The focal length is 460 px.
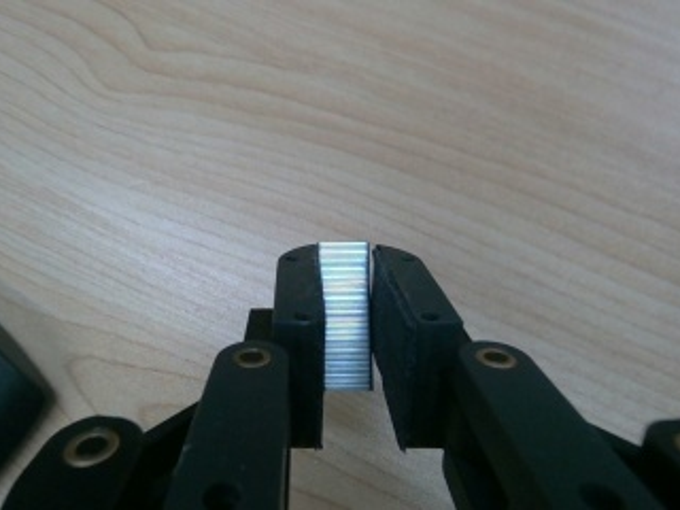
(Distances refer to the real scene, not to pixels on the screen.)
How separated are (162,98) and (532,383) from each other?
16.4cm

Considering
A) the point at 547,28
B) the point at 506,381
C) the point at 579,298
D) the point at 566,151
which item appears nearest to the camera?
the point at 506,381

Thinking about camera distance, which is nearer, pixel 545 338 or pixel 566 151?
pixel 545 338

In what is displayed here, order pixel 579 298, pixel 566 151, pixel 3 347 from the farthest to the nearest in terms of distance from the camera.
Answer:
pixel 566 151 > pixel 579 298 > pixel 3 347

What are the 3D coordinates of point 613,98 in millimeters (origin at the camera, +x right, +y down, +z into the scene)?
(100, -58, 177)

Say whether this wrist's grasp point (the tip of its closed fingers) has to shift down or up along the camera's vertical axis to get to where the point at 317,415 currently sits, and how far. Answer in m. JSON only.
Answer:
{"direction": "down", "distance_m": 0.021}

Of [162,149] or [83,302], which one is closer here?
[83,302]

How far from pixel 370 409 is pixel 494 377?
71 millimetres

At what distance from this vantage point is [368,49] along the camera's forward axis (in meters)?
0.184

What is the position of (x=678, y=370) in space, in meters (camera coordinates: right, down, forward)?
(0.096, 0.033, 0.138)

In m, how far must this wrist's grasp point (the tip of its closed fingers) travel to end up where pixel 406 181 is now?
0.062

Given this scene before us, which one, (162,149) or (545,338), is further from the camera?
(162,149)

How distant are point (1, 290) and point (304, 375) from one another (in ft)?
0.405

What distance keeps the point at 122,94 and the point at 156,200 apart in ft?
0.171

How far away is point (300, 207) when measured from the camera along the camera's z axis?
156 mm

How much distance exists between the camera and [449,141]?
16.8cm

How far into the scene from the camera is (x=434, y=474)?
0.125 meters

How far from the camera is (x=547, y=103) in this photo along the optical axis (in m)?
0.176

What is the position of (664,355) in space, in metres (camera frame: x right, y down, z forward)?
(0.093, 0.029, 0.140)

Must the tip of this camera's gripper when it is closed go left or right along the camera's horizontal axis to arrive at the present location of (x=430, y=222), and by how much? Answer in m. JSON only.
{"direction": "right", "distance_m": 0.029}

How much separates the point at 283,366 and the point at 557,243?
117mm

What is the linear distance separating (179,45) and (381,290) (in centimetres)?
15.0

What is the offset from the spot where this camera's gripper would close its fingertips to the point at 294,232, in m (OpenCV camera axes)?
(-0.016, -0.014, 0.040)

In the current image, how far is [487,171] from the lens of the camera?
0.163 meters

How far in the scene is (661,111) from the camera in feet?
0.574

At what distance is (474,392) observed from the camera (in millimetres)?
65

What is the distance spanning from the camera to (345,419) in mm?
130
